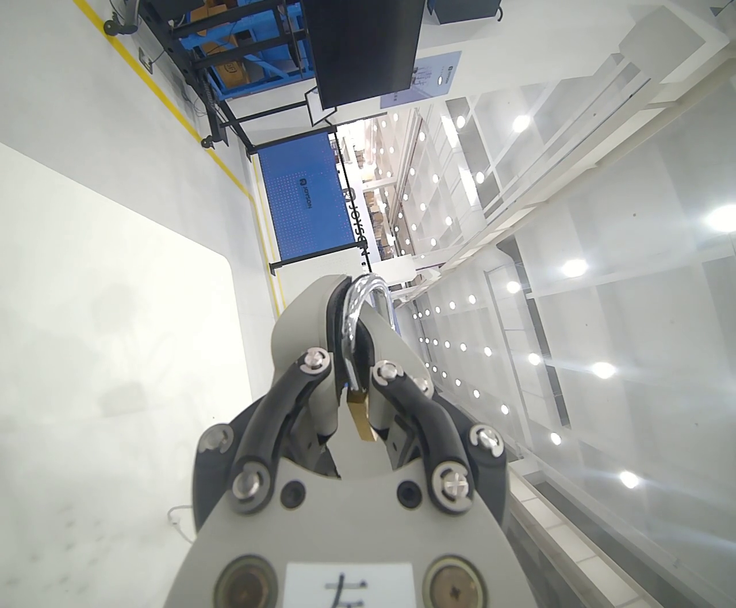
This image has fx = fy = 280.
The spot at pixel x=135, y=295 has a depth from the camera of 0.34m.
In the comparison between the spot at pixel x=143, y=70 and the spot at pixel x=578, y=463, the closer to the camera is the spot at pixel x=143, y=70.
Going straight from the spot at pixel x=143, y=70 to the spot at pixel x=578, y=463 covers 8.40m.
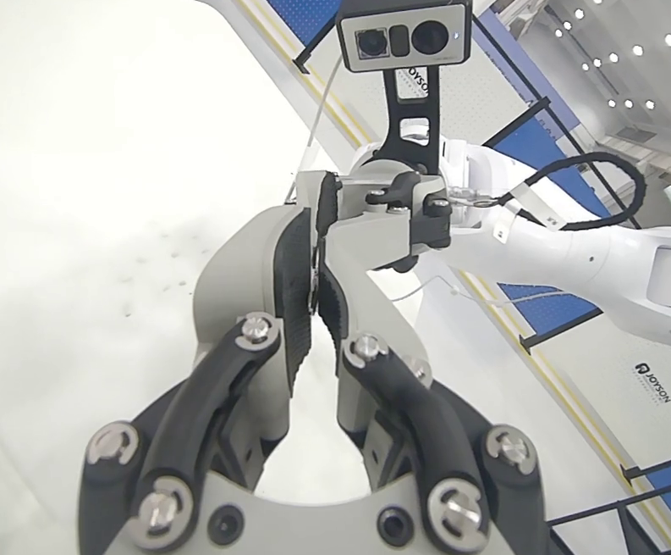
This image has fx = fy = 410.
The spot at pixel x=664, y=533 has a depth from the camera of 3.53m.
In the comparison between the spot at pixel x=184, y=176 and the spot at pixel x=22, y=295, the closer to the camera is the spot at pixel x=22, y=295.
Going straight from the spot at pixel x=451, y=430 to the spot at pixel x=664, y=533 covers 4.97m.
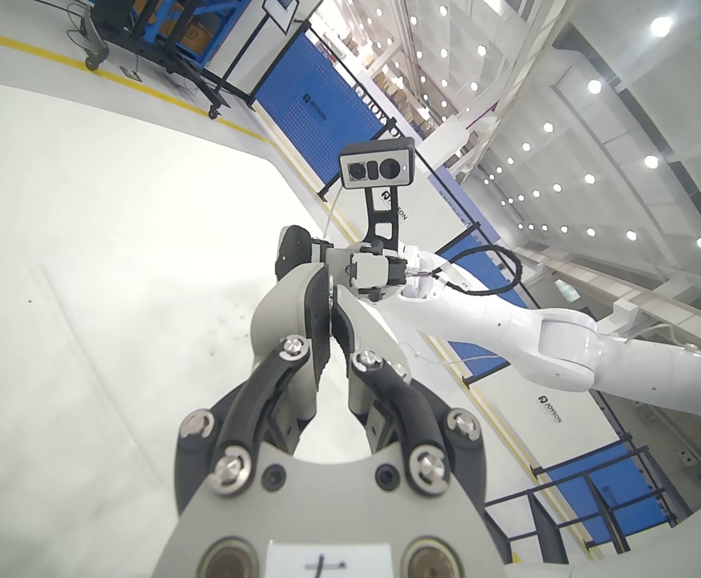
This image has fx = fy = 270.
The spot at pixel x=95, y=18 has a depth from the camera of 1.41m.
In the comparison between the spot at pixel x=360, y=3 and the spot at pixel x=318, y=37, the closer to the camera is the spot at pixel x=318, y=37.
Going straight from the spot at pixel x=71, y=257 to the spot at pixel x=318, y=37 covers 3.78m.
